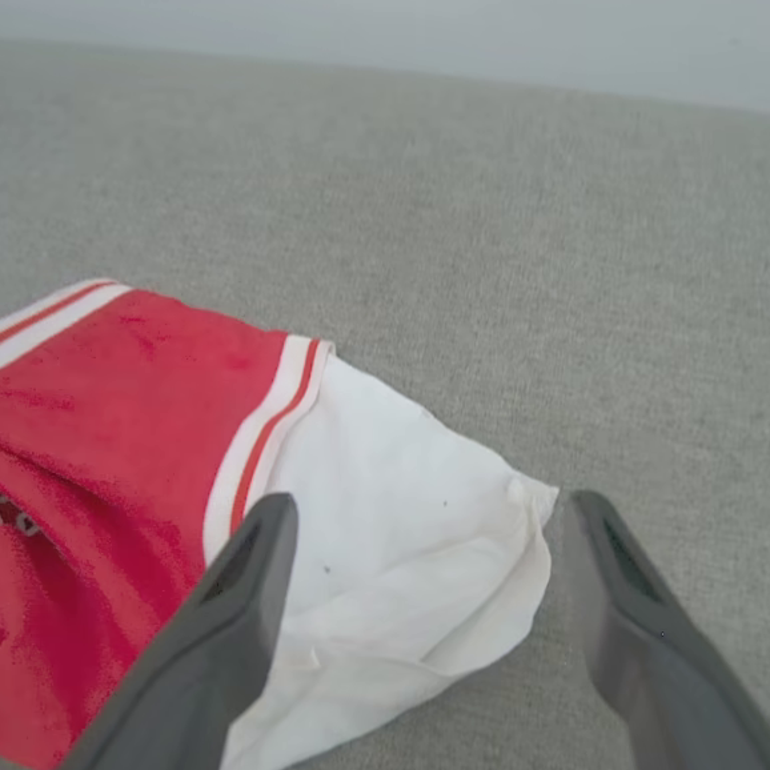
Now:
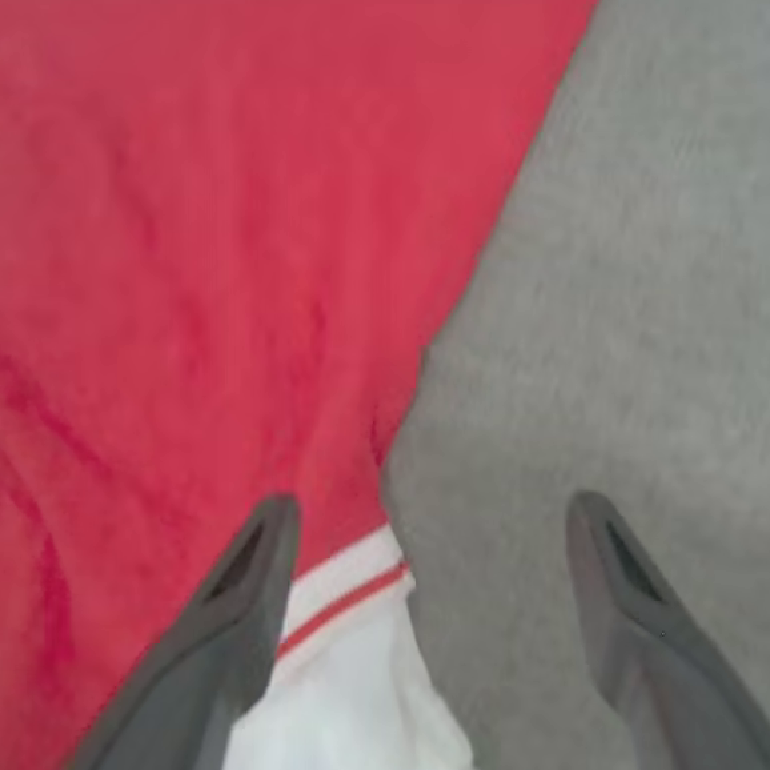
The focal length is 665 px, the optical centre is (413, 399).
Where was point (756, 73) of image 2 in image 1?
[513, 285]
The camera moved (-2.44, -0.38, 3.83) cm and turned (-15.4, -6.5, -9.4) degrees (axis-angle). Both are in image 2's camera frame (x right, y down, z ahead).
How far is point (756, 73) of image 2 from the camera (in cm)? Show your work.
Same point in image 1: (513, 285)
Lens distortion: small
Without the rotation = (513, 285) rotated by (15.4, 6.5, 9.4) degrees = (639, 109)
Parallax in x = 639 - 756 = -117 px
Pixels from centre = 639 - 413 = 226 px
Depth = (focal length * move right - pixels from centre * move ahead) / parallax = (665 * (-2.44) - 226 * 3.83) / (-117) = (-1622.6 - 865.58) / (-117) = -2488.18 / (-117) = 21.3 cm
